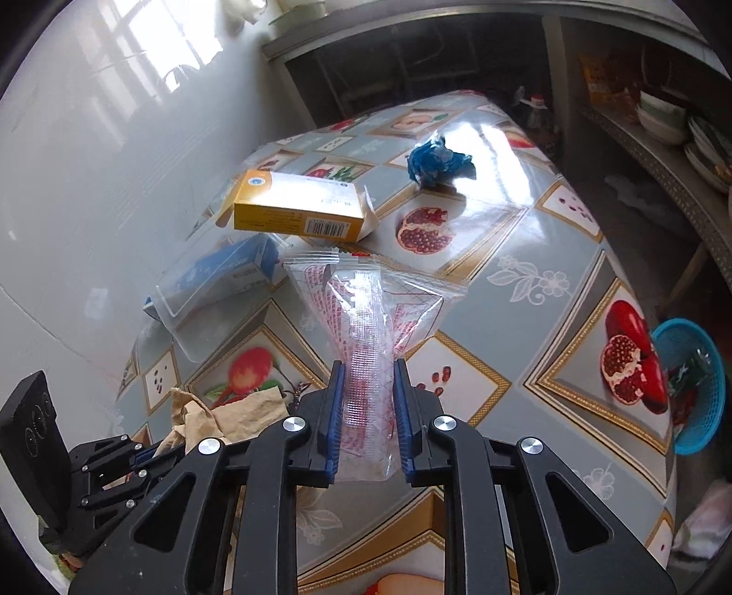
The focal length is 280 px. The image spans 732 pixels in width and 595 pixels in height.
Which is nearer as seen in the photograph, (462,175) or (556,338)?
(556,338)

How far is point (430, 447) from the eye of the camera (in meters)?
0.071

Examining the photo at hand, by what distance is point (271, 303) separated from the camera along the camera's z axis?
25.8 centimetres

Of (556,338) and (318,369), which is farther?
(318,369)

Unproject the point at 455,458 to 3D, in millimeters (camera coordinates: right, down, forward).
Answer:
(23, 41, 62)

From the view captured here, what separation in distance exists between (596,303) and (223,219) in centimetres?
30.2

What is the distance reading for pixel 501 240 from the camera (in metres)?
0.205

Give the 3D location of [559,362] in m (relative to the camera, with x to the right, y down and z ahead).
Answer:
(0.114, 0.038, 0.136)

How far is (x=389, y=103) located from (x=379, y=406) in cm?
153.2

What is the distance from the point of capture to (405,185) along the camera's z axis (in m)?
0.297

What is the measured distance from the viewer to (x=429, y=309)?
0.421ft

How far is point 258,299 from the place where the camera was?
0.879 ft

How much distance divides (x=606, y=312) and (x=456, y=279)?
114 millimetres

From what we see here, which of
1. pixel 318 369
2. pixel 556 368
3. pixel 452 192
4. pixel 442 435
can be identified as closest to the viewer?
pixel 442 435

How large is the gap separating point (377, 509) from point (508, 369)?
0.113 meters

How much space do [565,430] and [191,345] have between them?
0.337 m

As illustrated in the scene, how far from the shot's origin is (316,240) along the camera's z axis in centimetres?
29.0

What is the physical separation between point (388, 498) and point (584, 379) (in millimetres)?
132

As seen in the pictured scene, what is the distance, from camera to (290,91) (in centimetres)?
88.6

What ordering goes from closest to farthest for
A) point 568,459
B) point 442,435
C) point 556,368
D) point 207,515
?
point 207,515 → point 442,435 → point 568,459 → point 556,368

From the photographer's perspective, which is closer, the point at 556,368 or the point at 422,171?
the point at 556,368

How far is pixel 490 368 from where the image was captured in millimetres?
155

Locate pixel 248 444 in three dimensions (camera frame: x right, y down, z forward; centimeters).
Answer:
(-3.5, 4.4, 7.2)
